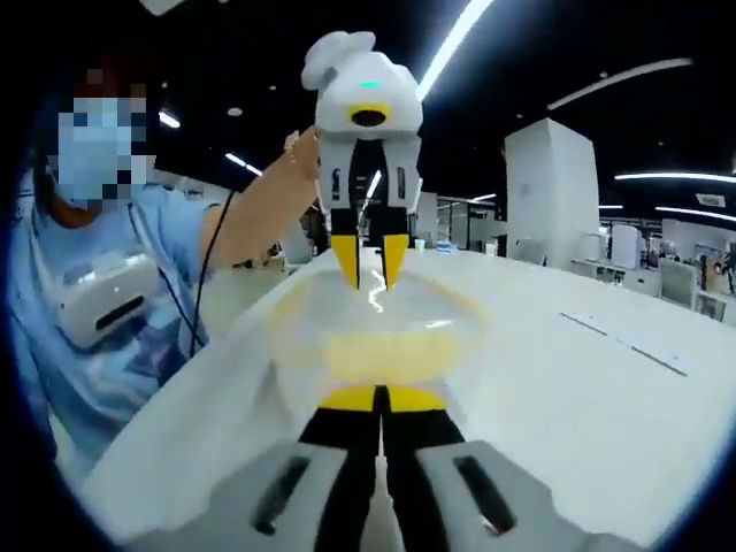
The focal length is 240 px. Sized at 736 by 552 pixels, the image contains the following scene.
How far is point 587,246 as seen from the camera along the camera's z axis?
1900mm

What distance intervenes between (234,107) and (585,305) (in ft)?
14.41

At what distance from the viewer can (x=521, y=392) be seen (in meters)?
0.17

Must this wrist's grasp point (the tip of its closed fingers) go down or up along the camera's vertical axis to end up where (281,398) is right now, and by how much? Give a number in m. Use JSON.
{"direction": "down", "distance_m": 0.039}

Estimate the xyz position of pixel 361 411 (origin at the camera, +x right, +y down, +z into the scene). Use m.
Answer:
(-0.008, 0.053, 0.086)

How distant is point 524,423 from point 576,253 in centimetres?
334.2

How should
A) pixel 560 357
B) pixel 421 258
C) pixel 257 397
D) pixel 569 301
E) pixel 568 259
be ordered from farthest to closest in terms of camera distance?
pixel 568 259 → pixel 421 258 → pixel 569 301 → pixel 560 357 → pixel 257 397

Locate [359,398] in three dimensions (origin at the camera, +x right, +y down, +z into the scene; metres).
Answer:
(-0.010, 0.052, 0.096)

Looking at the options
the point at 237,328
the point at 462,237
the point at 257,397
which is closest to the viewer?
the point at 257,397

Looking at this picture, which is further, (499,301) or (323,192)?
(499,301)

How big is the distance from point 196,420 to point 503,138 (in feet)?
15.08

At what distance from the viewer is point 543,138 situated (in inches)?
88.60

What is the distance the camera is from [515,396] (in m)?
0.16

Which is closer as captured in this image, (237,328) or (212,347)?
(212,347)

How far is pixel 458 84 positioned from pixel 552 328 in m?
3.21

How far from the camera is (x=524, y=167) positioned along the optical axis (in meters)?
2.76

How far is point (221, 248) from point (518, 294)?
602mm

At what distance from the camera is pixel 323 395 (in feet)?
0.57

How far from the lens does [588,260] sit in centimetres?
186.2

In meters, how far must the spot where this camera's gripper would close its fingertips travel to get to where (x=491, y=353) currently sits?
0.16

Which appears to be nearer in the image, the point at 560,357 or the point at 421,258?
the point at 560,357

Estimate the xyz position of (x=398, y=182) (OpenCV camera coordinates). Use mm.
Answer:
(14, -79, 187)

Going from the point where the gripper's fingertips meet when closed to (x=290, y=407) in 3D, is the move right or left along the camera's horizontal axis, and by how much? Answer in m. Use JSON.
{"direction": "left", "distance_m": 0.080}

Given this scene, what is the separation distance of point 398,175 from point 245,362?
0.755ft

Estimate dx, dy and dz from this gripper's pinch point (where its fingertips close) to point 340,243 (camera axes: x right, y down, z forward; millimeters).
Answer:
(-44, -84, 66)

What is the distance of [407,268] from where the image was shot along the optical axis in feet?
2.82

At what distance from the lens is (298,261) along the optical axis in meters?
1.57
